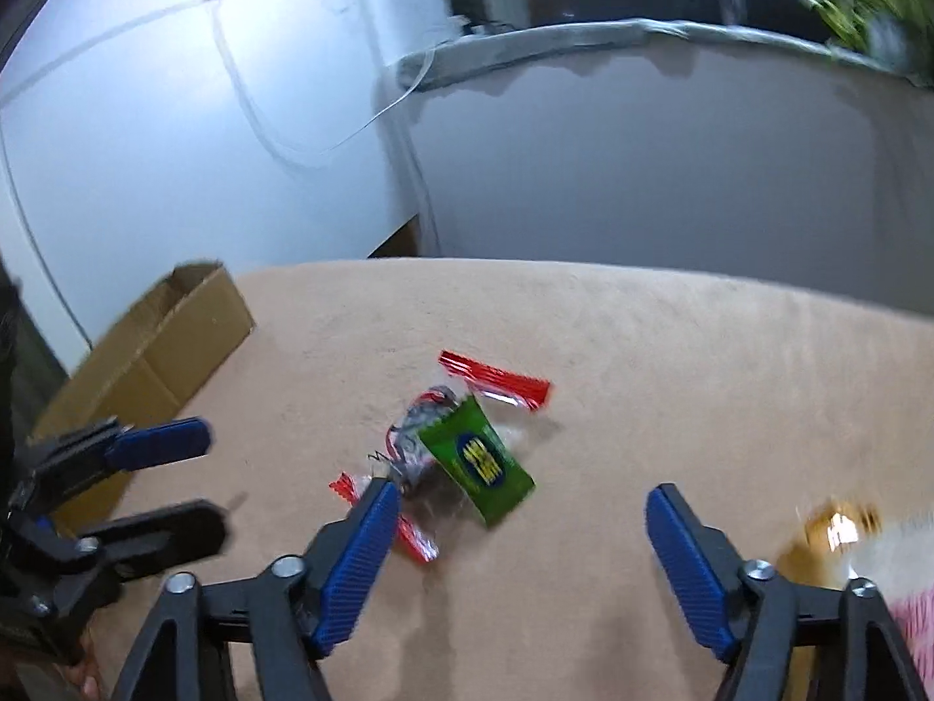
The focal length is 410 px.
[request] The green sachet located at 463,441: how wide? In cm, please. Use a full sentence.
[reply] To grasp the green sachet located at 463,441, the gripper must open about 2.2 cm.
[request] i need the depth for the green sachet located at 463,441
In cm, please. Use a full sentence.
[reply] Measured from the camera, the green sachet located at 463,441 is 14.4 cm away.
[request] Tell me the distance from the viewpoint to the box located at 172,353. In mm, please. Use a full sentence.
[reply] The estimated depth of the box located at 172,353 from the camera is 219 mm.
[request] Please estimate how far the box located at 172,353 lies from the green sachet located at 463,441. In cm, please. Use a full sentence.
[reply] From the box located at 172,353 to the green sachet located at 463,441 it is 25.2 cm.
